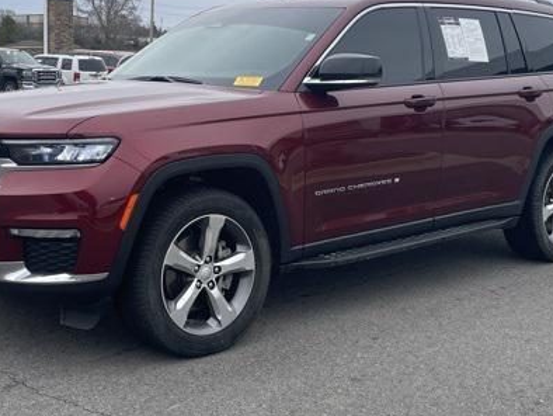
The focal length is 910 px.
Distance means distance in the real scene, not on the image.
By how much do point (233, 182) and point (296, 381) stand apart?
3.65 feet

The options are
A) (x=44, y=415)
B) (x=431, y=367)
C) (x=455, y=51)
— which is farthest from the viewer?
(x=455, y=51)

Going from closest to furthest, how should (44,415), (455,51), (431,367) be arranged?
(44,415)
(431,367)
(455,51)

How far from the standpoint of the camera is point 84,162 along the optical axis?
4085 millimetres

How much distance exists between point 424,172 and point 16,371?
2.70m

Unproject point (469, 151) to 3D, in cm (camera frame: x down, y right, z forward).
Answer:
(-37, 124, 590)

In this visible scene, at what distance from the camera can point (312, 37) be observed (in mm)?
5198

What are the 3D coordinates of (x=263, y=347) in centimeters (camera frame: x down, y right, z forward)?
(73, -7, 478)

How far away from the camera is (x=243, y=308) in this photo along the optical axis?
4.71 meters

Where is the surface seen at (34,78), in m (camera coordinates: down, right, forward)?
(-4.21, -7.86, 28.99)

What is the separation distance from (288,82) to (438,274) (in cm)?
219

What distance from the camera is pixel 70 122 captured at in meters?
4.07

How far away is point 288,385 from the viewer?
4249 millimetres

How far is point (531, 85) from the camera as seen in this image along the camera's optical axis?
253 inches

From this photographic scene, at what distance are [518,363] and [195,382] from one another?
1.65m

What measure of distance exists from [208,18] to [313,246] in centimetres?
190

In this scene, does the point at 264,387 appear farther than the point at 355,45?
No

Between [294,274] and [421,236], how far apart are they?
3.44ft

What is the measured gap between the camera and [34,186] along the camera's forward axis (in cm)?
403

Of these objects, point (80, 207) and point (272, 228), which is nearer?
point (80, 207)

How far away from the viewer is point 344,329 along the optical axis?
5.13m

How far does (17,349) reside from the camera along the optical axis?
4616mm
